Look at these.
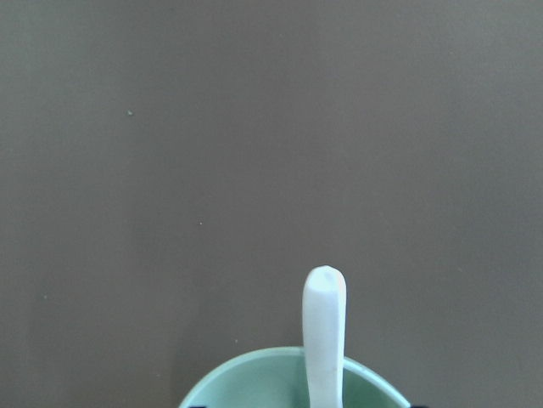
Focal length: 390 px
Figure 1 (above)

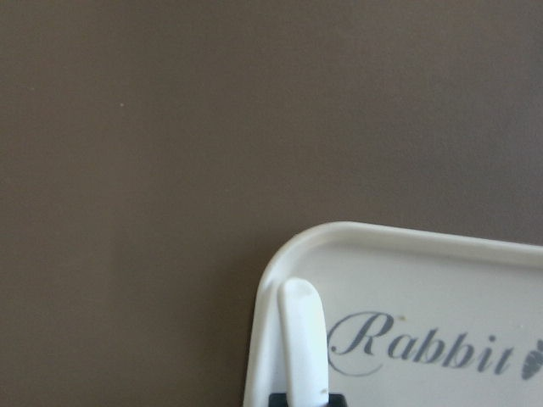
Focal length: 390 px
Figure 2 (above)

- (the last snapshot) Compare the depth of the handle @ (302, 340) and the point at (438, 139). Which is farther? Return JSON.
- {"estimate": "point at (438, 139)"}
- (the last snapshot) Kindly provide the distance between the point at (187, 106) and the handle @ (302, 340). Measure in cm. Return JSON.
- {"estimate_cm": 10.9}
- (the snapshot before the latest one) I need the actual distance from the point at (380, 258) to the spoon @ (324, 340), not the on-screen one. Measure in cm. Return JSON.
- {"estimate_cm": 5.4}
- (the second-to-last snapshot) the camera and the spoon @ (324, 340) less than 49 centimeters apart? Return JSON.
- {"estimate": true}
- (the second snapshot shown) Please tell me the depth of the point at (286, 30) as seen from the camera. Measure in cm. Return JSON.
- {"estimate_cm": 17.0}
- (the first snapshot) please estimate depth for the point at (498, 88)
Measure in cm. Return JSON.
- {"estimate_cm": 21.2}
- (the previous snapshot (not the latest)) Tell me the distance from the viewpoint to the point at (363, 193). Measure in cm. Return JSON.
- {"estimate_cm": 22.6}
